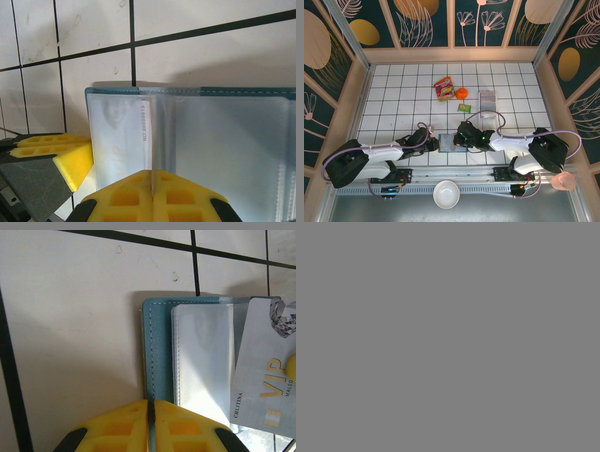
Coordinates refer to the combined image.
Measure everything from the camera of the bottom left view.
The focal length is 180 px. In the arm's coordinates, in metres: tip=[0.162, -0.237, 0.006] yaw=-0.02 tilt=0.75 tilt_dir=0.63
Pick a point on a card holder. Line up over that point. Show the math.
Card holder: at (159, 368)
Spot straight below the gripper: (147, 407)
Error right in the picture ≈ 0.004 m
Error up in the picture ≈ 0.020 m
Picture right, in the arm's axes = (cos(yaw), sin(yaw)) = (cos(-0.02), sin(-0.02)) = (1.000, -0.020)
Picture up, in the arm's axes = (-sin(yaw), cos(yaw)) = (0.020, 1.000)
Move = error right × picture right + error up × picture up = 0.004 × (1.000, -0.020) + 0.020 × (0.020, 1.000) = (0.004, 0.020) m
Target = tip + move = (0.162, -0.237) + (0.004, 0.020) = (0.166, -0.217) m
Distance to move = √(0.004² + 0.020²) = 0.02040 m
Lined up before the move (within 0.02 m)? 0.02040 ≥ 0.02, so no
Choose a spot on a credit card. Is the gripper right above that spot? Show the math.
Credit card: at (263, 378)
Spot straight below the gripper: (147, 407)
Error right in the picture ≈ 0.075 m
Error up in the picture ≈ 0.009 m
Picture right, in the arm's axes = (cos(yaw), sin(yaw)) = (cos(-0.02), sin(-0.02)) = (1.000, -0.020)
Picture up, in the arm's axes = (-sin(yaw), cos(yaw)) = (0.020, 1.000)
Move = error right × picture right + error up × picture up = 0.075 × (1.000, -0.020) + 0.009 × (0.020, 1.000) = (0.075, 0.007) m
Target = tip + move = (0.162, -0.237) + (0.075, 0.007) = (0.237, -0.230) m
Distance to move = √(0.075² + 0.007²) = 0.075 m
Lined up (within 0.02 m)? 0.075 ≥ 0.02, so no
